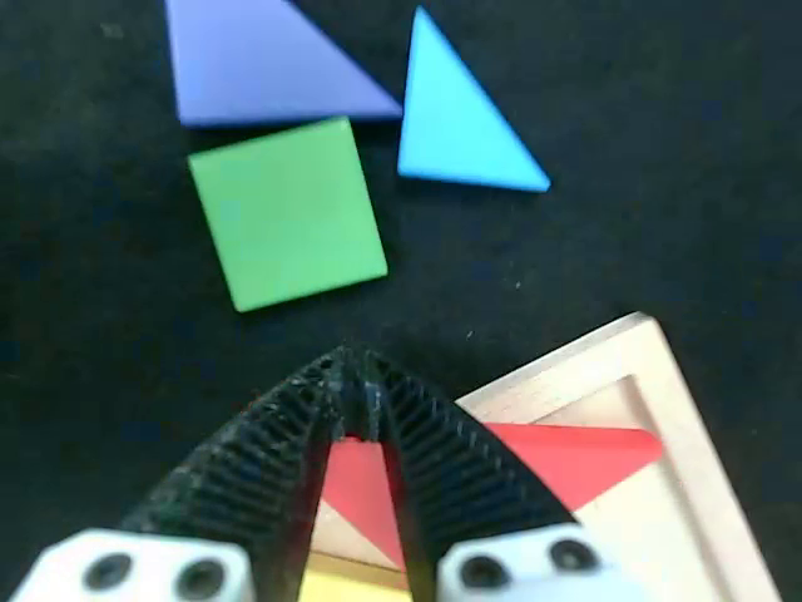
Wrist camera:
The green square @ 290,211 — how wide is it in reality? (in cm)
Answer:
about 3.6 centimetres
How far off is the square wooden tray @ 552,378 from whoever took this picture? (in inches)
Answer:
about 5.6 inches
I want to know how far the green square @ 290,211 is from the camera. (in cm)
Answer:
about 12.7 centimetres
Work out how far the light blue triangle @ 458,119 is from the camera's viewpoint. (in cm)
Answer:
about 13.3 centimetres
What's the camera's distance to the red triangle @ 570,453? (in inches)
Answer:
about 5.4 inches
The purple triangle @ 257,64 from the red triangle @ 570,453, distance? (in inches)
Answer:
about 4.6 inches
